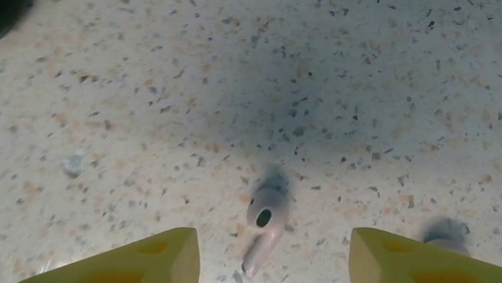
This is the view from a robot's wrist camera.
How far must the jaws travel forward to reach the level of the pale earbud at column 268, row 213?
3.0 cm
